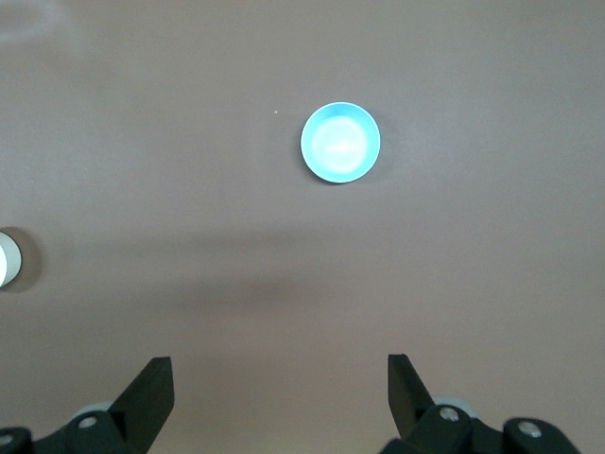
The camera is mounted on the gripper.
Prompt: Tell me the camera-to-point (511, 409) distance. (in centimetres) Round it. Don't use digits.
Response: Sixty-three centimetres.

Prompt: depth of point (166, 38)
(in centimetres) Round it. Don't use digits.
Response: Fifty-nine centimetres.

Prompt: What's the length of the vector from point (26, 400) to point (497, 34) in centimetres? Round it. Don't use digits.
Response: One hundred two centimetres.

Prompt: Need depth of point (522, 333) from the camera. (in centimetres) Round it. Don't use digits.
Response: Sixty-one centimetres.

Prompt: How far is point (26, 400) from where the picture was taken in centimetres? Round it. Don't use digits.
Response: Sixty-seven centimetres.

